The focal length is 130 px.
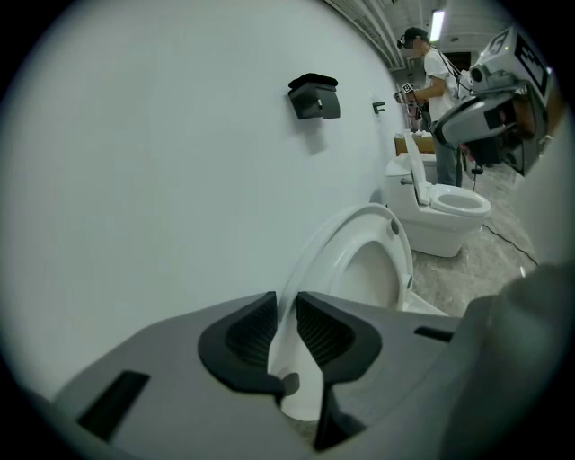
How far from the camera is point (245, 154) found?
0.339 m

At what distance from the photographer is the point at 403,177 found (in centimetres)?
62.0

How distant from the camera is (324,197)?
0.569m

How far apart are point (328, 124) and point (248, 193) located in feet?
1.680

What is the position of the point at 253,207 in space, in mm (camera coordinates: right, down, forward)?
(-94, -60, 381)

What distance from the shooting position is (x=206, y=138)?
0.268 m

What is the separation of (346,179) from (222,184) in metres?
0.609

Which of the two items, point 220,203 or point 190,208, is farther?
point 220,203

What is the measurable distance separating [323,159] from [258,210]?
1.217 feet

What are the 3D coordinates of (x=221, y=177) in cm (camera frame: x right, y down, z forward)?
(-16.5, -12.8, 31.3)

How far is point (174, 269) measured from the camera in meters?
0.272

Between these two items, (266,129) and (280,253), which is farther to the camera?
(280,253)

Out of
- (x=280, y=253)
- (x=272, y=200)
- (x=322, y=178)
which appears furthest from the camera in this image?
(x=322, y=178)

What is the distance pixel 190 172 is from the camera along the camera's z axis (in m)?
0.265

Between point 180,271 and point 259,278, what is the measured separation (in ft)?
0.780

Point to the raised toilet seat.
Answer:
(319,255)

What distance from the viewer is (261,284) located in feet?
1.430

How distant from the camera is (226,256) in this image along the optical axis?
35.4 cm
